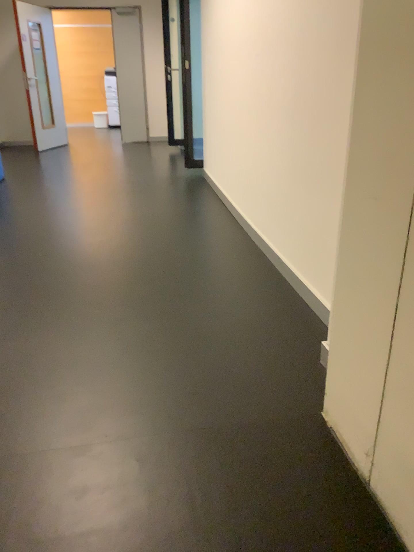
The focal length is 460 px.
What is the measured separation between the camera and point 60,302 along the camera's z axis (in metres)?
2.16

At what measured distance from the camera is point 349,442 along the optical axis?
1.22 metres

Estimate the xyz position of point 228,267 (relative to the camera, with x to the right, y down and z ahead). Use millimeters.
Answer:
(123, -14, 2514)

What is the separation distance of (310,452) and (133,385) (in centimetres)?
62

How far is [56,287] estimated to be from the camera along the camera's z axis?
232 centimetres

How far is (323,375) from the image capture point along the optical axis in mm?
1544

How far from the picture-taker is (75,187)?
14.6 feet

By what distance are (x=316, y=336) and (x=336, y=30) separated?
1.11 metres

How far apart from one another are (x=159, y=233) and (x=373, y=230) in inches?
87.2

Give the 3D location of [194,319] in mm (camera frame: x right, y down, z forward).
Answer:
(-52, 213, 1983)

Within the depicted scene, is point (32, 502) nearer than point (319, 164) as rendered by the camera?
Yes

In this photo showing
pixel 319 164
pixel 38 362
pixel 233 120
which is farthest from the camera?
pixel 233 120

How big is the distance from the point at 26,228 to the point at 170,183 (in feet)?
5.53

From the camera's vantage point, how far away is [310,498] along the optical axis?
111 centimetres

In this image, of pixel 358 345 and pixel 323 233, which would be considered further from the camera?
pixel 323 233

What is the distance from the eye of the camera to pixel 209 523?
1.06 meters

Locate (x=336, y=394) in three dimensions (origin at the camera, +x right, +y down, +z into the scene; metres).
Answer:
(0.36, 0.35, 1.28)

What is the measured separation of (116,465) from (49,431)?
260 millimetres

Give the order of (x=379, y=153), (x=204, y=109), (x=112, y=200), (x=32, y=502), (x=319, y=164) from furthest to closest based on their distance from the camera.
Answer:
(x=204, y=109) → (x=112, y=200) → (x=319, y=164) → (x=32, y=502) → (x=379, y=153)

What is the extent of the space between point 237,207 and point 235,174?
23 cm

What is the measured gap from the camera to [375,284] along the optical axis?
1.01 metres

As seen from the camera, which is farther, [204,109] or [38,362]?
[204,109]

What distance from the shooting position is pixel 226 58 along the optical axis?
3.39 meters
